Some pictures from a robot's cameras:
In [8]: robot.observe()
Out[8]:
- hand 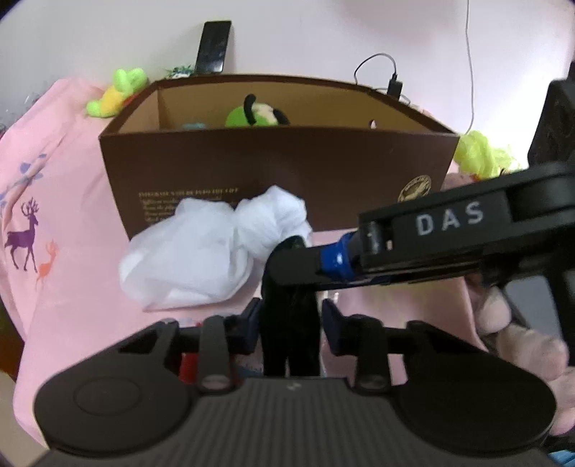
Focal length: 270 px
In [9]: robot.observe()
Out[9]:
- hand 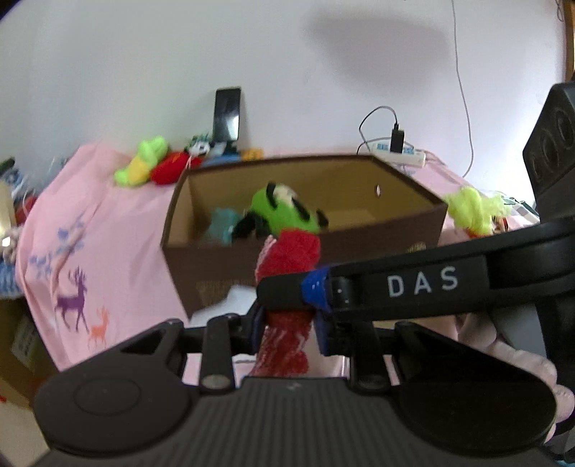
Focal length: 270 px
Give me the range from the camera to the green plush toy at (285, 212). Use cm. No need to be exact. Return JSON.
{"result_cm": 36}
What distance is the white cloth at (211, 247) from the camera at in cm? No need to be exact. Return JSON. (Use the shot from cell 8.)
{"result_cm": 16}
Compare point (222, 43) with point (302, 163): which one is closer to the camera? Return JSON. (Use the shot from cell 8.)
{"result": "point (302, 163)"}
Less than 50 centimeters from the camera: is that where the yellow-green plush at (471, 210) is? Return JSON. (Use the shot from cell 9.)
{"result": true}
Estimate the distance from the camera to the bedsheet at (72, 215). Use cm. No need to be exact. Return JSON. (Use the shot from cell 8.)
{"result_cm": 23}
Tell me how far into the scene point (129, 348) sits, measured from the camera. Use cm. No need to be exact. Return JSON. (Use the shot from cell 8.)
{"result_cm": 7}
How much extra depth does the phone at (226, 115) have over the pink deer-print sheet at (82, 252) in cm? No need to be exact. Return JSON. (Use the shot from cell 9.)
{"result_cm": 27}
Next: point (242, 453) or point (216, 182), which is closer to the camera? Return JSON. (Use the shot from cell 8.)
{"result": "point (242, 453)"}
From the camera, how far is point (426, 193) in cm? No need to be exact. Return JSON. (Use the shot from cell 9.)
{"result_cm": 32}
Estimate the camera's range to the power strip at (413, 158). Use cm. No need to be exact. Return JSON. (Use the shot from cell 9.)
{"result_cm": 72}
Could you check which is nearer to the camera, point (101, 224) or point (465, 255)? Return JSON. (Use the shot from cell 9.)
{"result": "point (465, 255)"}
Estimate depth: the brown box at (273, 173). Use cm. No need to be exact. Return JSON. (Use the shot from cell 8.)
{"result_cm": 19}
